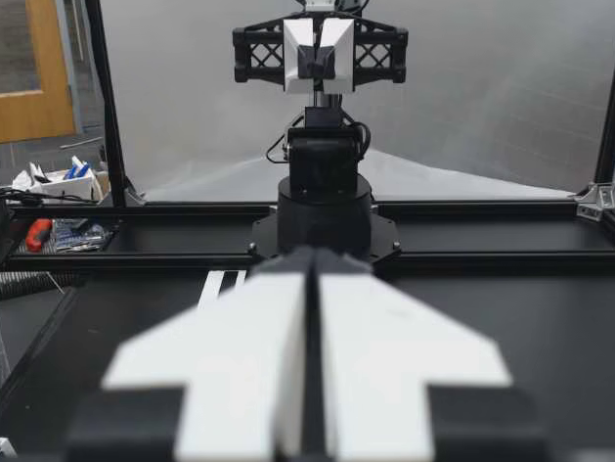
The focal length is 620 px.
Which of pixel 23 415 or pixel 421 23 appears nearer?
pixel 23 415

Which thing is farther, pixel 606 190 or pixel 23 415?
pixel 606 190

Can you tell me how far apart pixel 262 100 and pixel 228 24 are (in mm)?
125

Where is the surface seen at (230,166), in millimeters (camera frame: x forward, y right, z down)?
(1024, -127, -105)

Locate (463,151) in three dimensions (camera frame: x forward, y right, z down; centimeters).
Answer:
(103.3, 25.8, -13.2)

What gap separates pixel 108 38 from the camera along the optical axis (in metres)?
0.91

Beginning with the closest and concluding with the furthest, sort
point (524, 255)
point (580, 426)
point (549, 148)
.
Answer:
point (580, 426), point (524, 255), point (549, 148)

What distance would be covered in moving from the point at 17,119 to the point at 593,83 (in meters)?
2.28

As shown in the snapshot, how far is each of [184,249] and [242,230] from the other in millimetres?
89

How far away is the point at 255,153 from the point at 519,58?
1.424 ft

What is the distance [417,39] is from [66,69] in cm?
196.2

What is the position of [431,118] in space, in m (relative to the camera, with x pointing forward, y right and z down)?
(1.012, 0.201, -0.181)

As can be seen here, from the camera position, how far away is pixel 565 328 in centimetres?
64.3

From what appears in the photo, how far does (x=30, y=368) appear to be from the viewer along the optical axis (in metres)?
0.59

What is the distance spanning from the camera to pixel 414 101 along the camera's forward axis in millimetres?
1000

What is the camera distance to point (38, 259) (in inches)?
30.11

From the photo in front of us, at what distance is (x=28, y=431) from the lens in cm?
52.0

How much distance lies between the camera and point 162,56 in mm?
931

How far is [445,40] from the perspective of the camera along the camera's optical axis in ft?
3.11

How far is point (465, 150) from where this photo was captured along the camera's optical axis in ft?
3.38

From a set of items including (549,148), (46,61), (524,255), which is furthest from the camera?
(46,61)

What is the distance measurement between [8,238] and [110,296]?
218 millimetres
